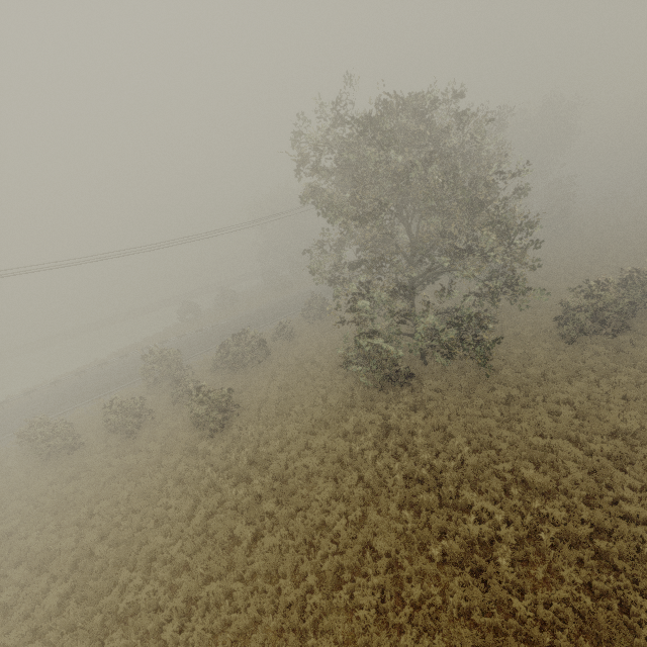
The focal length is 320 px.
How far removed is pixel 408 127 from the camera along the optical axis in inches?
550

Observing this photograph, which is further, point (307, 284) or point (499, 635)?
point (307, 284)

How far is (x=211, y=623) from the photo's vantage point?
966 cm

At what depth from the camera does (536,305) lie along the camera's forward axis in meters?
23.9

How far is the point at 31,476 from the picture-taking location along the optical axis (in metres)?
18.7

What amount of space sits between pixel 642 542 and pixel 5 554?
22547 millimetres

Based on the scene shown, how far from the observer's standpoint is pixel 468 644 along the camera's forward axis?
304 inches

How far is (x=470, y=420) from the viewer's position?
14.9m

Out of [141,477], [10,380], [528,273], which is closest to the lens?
[141,477]

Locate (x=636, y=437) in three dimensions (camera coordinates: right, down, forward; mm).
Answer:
(11848, 4307, 12250)

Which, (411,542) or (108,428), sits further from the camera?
(108,428)

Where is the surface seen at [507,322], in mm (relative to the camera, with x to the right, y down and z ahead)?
(13028, -36, 22844)

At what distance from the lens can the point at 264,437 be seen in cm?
1697

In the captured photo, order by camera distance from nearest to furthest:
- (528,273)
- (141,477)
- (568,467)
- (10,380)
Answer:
(568,467)
(141,477)
(528,273)
(10,380)

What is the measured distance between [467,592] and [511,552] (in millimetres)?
1839

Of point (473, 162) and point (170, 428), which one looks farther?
point (170, 428)

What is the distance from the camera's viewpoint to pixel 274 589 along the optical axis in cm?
1009

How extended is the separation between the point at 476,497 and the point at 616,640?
4053 mm

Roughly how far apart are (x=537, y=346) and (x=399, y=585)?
51.5ft
